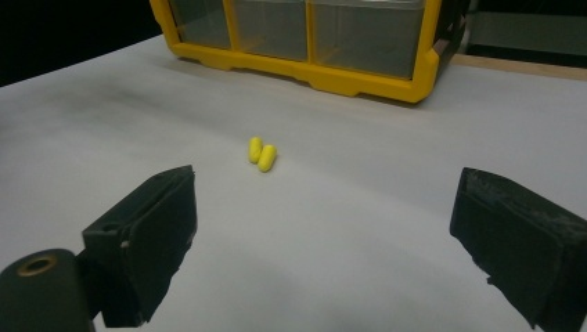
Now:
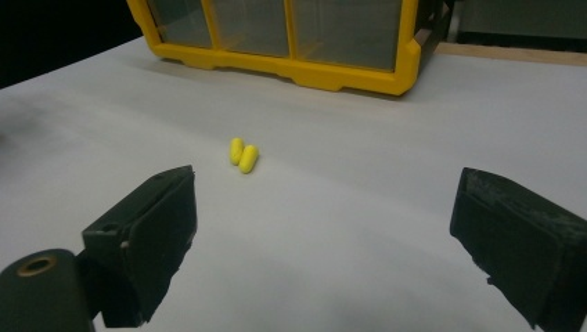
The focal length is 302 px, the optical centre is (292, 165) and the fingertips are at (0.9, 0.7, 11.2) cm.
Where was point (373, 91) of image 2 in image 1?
[388, 98]
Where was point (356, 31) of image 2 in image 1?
[375, 38]
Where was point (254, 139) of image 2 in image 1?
[271, 139]
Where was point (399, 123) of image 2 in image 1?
[415, 130]
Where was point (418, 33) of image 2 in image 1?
[437, 43]
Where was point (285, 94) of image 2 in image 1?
[302, 98]
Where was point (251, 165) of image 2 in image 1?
[270, 164]
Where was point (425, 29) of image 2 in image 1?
[443, 40]
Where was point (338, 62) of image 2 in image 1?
[356, 68]
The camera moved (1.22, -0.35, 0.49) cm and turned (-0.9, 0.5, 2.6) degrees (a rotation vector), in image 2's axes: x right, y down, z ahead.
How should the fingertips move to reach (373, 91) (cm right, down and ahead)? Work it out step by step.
Same point in image 1: (388, 98)
Lens distortion: small
Without the rotation = (388, 98) rotated by (0.9, -0.5, -2.6) degrees = (382, 89)
Shift in x = 382 - 373 = 9 px, too small to triangulate
Depth ~ 31.9 cm
Right of the camera = (x - centre x) * depth / focal length = (373 - 292) * 31.9 / 302 = 8.6 cm
Down from the camera = (y - centre y) * depth / focal length = (91 - 165) * 31.9 / 302 = -7.8 cm
Offset = (right, down, depth) - fingertips = (8.6, -7.8, 31.9) - (0.9, 0.7, 11.2) = (7.7, -8.5, 20.7) cm
Between the fingers? no
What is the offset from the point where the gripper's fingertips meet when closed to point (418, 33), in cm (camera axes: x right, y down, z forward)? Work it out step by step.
Same point in image 1: (437, 43)
Lens distortion: small
Without the rotation = (437, 43) rotated by (0.9, -0.5, -2.6) degrees = (429, 32)
Shift in x = 429 - 418 = 11 px
Pixels from centre = 429 - 292 = 137 px
Depth = (focal length * move right - pixels from centre * move ahead) / shift = (302 * 1.22 - 137 * 0.49) / 11 = (368.44 - 67.13) / 11 = 301.31 / 11 = 27.4 cm
Right of the camera = (x - centre x) * depth / focal length = (418 - 292) * 27.4 / 302 = 11.4 cm
Down from the camera = (y - centre y) * depth / focal length = (33 - 165) * 27.4 / 302 = -12.0 cm
Offset = (right, down, depth) - fingertips = (11.4, -12.0, 27.4) - (0.9, 0.7, 11.2) = (10.5, -12.7, 16.2) cm
Between the fingers? no
